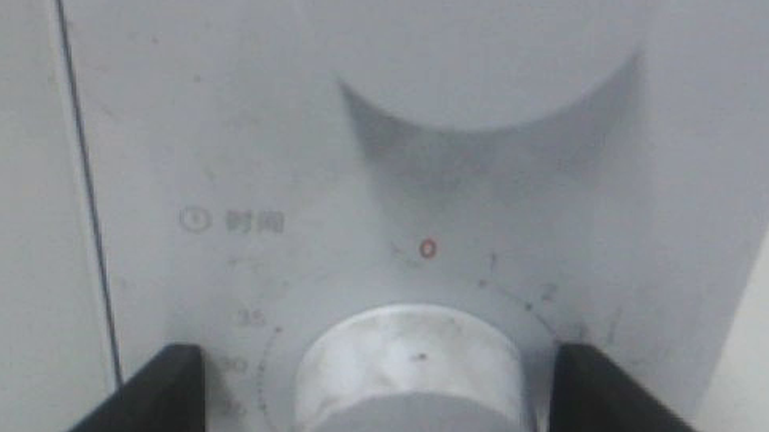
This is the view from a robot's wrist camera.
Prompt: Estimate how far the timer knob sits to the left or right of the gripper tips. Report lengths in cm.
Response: 0.4 centimeters right

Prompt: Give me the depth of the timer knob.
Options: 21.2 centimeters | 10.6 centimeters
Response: 10.6 centimeters

